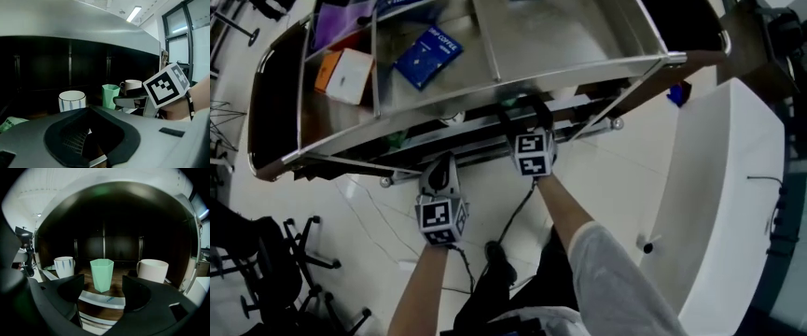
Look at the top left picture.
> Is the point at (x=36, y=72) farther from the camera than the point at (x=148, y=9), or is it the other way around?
Between the point at (x=148, y=9) and the point at (x=36, y=72), the one that lies farther from the camera is the point at (x=148, y=9).
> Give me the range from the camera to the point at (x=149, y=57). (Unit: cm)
The point at (x=149, y=57) is at a depth of 42.2 centimetres.
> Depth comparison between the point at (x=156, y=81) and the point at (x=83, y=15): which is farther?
Depth comparison of the point at (x=156, y=81) and the point at (x=83, y=15): the farther is the point at (x=156, y=81).
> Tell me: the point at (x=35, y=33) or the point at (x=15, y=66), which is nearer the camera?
When the point at (x=35, y=33) and the point at (x=15, y=66) are compared by distance to the camera, the closer is the point at (x=35, y=33).
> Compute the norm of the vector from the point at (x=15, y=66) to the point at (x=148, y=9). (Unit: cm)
The 3D distance between the point at (x=15, y=66) and the point at (x=148, y=9) comes to 382.1 centimetres.
